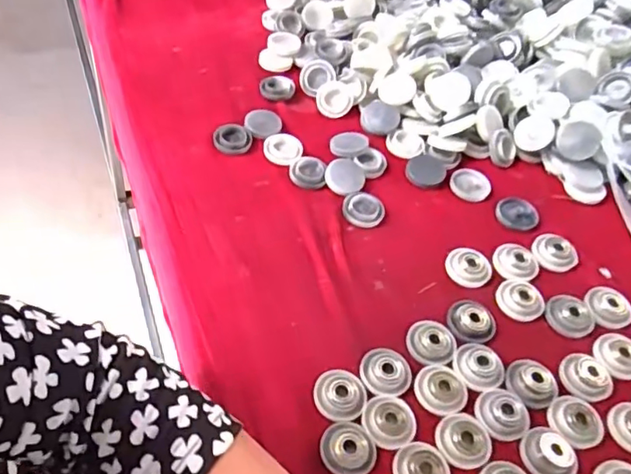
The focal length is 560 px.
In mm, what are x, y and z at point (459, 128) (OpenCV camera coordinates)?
(129, -100, 545)

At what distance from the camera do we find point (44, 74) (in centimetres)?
165.7

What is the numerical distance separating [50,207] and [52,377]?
1.24 meters

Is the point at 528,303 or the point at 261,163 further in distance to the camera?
the point at 261,163

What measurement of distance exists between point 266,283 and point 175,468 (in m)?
0.17

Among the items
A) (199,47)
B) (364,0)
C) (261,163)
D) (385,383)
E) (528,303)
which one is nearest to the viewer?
(385,383)

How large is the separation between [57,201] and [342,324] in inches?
46.03

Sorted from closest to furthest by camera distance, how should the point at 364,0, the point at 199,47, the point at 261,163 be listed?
the point at 261,163 < the point at 199,47 < the point at 364,0

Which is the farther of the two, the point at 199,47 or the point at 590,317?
the point at 199,47

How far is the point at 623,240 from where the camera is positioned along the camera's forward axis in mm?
506

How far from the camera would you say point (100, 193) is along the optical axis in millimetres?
1342

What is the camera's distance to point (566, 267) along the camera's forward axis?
0.49 meters

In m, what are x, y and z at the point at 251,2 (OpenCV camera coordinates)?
(-0.078, -0.272, 0.657)

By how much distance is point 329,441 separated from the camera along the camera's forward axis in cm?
34.9

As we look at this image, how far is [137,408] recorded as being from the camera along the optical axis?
0.881ft

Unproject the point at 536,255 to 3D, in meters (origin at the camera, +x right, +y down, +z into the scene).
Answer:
(0.178, 0.016, 0.489)

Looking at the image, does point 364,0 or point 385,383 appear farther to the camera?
point 364,0

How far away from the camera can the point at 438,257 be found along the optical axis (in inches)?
18.52

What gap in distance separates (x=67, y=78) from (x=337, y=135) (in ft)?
4.76

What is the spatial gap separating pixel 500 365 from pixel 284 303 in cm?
15.3

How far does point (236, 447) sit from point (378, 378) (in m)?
0.14

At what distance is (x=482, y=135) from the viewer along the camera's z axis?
541mm

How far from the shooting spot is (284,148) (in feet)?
1.66
